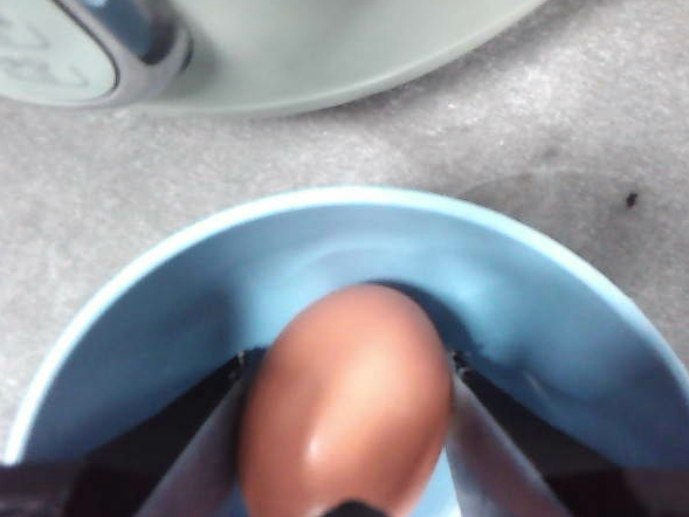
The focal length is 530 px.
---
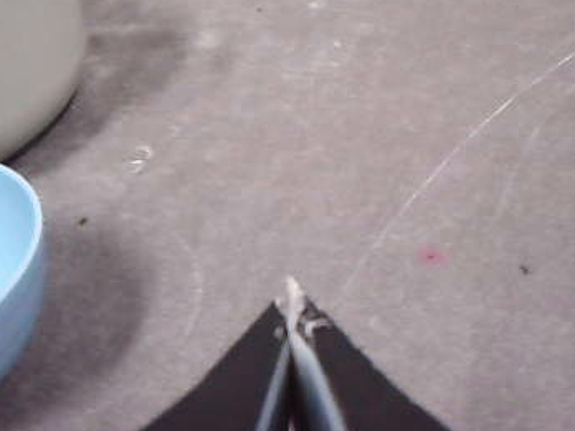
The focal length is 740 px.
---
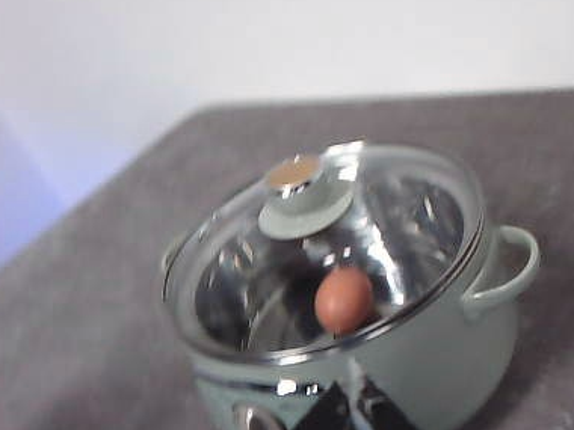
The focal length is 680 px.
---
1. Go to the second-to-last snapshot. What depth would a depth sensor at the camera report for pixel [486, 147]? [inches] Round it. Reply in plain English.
Its depth is about 15 in.
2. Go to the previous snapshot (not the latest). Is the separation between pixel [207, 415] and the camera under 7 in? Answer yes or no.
Yes
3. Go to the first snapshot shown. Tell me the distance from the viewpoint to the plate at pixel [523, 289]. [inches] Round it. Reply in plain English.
Somewhere near 4 in.
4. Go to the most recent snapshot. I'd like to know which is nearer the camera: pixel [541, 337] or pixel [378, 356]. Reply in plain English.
Pixel [378, 356], I think.
